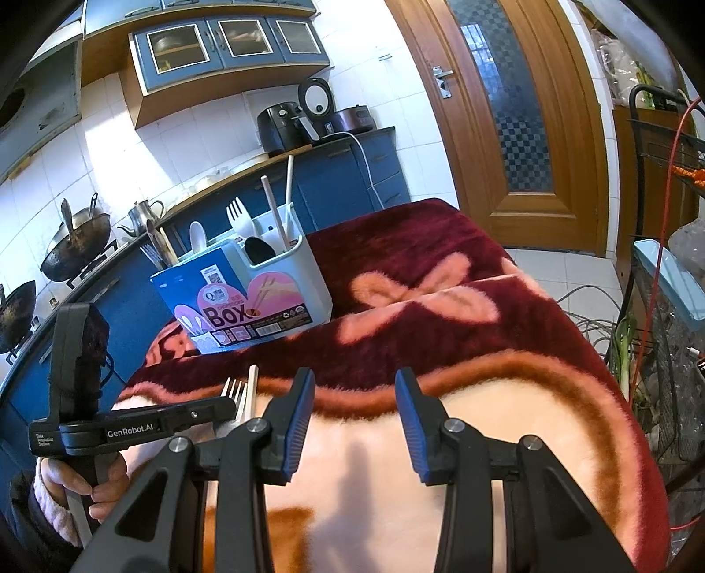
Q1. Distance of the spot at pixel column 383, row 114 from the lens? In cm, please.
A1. 124.1

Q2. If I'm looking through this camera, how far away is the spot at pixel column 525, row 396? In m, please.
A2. 0.130

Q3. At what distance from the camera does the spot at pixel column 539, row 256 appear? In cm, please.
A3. 117.0

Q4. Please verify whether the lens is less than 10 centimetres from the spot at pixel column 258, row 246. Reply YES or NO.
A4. NO

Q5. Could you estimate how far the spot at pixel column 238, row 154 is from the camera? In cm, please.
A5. 115.9

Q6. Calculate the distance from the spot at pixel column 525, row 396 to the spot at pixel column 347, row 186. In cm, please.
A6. 113.9

